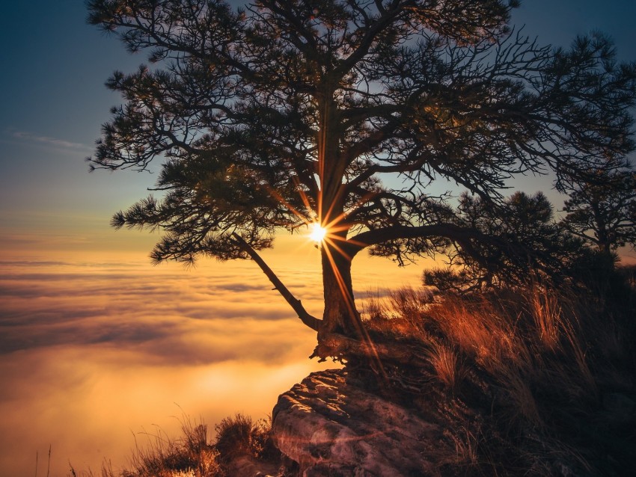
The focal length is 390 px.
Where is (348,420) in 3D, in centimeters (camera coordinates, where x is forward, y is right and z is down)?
(420, 33, 196)

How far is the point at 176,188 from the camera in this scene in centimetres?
593

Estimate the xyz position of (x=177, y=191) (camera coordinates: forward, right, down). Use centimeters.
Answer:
(604, -218, -73)

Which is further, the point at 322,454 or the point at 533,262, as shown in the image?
the point at 533,262

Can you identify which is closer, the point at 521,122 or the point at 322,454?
the point at 322,454

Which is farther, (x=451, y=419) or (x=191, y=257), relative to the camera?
(x=191, y=257)

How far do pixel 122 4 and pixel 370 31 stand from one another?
12.9 feet

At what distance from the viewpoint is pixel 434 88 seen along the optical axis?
5625mm

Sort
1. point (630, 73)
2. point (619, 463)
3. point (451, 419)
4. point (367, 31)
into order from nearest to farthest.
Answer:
point (619, 463) → point (451, 419) → point (630, 73) → point (367, 31)

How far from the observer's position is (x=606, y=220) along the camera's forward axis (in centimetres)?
1080

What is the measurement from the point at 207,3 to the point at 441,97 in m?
3.97

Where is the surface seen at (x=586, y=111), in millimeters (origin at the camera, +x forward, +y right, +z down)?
(5793, 4000, -1886)

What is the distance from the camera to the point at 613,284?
19.8 feet

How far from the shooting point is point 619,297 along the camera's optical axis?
5820 millimetres

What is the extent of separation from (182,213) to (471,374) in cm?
476

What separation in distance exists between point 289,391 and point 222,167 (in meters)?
3.21

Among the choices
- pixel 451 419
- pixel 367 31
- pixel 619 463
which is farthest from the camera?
pixel 367 31

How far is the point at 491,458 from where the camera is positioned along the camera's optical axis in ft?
10.4

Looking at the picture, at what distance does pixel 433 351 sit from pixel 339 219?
315cm

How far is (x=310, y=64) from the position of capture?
219 inches

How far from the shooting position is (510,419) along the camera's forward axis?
3.50 metres

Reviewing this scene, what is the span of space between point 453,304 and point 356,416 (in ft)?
9.19

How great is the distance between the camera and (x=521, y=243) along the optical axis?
20.3ft
